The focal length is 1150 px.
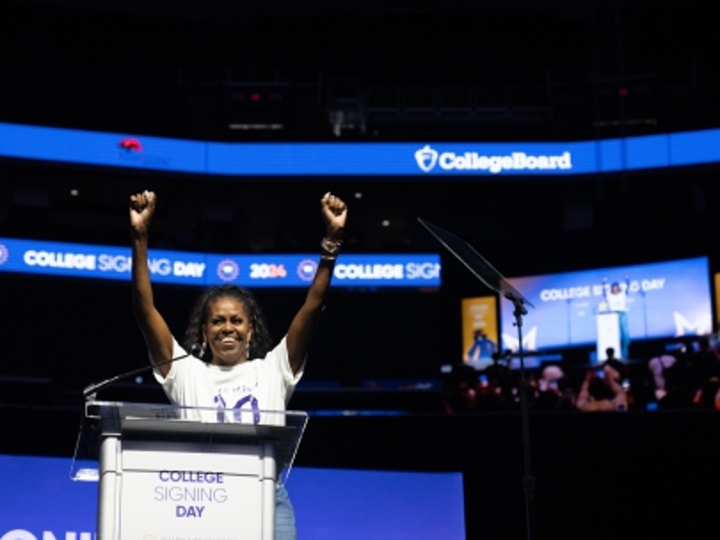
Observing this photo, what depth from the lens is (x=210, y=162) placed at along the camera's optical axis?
15.8 m

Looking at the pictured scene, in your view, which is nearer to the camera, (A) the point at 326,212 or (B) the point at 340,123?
(A) the point at 326,212

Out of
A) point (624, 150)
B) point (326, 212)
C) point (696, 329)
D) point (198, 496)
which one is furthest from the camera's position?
point (624, 150)

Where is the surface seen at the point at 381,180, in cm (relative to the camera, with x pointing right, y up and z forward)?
(29, 124, 1578)

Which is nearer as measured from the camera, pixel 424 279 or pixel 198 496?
pixel 198 496

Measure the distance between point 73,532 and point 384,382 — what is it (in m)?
11.3

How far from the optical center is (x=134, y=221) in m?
2.84

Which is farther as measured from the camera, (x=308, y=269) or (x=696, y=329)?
(x=308, y=269)

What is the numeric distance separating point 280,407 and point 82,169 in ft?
43.6

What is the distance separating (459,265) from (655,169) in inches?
113

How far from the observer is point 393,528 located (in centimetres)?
470

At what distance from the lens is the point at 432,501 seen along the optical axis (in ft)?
15.6

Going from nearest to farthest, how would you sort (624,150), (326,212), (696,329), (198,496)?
(198,496) < (326,212) < (696,329) < (624,150)

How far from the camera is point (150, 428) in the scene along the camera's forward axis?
2.31m

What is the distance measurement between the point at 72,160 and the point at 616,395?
934 centimetres

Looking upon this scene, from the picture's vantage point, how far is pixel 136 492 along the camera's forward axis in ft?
7.47

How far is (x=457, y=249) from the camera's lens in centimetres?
395

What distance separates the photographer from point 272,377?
9.35ft

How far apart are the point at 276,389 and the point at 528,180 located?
1319 centimetres

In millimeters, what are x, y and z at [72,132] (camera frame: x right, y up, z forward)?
(-3902, 1867, 15453)

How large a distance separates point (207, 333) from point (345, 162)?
1296 centimetres

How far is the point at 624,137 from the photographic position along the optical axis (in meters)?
15.3

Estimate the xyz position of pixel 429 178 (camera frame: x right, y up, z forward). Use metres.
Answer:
(0.95, 1.26, 15.81)
